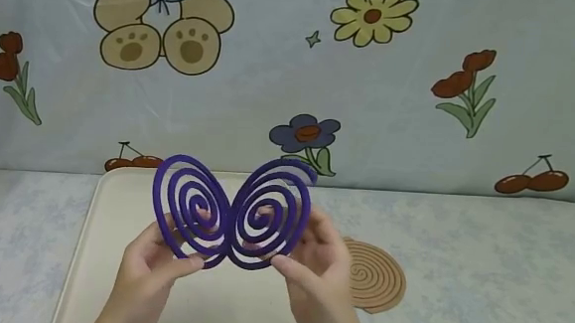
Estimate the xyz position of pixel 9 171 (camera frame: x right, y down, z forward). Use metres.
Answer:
(-0.464, 0.017, 0.712)

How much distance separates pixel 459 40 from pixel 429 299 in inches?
13.96

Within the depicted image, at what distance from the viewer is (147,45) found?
0.579 m

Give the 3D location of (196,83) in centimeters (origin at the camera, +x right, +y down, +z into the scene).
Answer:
(-12.1, -11.6, 62.1)

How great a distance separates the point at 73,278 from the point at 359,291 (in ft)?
1.223

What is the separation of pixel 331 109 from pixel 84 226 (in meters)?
0.395

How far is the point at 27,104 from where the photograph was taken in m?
0.605

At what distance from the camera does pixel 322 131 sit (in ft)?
2.272

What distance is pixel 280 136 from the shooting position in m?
0.699

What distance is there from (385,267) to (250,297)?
7.58 inches

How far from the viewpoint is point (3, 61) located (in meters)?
0.590

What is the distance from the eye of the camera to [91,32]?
528 millimetres

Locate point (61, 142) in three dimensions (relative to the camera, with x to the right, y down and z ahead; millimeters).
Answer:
(-346, -34, 671)

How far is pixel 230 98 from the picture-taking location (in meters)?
0.638

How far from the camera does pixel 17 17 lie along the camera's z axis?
55.2 cm

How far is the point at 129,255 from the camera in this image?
38.5 centimetres
